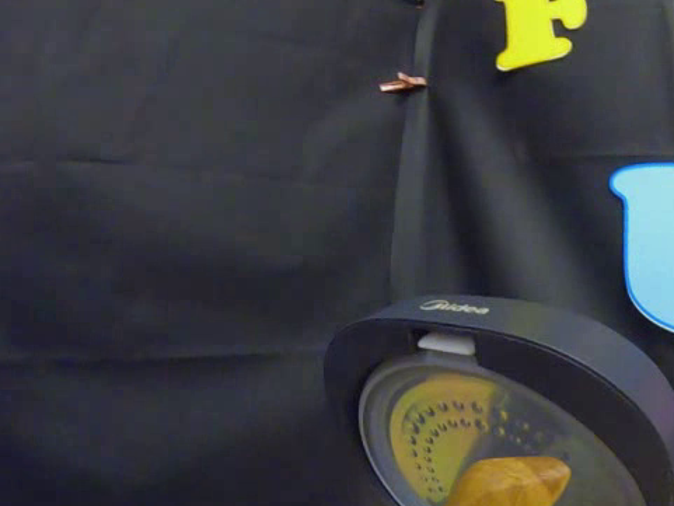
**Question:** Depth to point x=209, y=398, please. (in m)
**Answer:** 0.762 meters

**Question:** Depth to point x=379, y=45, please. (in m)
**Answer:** 0.979 meters

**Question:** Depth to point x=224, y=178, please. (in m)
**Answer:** 0.820 meters

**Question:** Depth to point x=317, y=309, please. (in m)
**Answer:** 0.865 meters

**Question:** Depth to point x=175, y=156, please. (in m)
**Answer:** 0.784 meters

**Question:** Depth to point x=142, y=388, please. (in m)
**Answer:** 0.717 meters

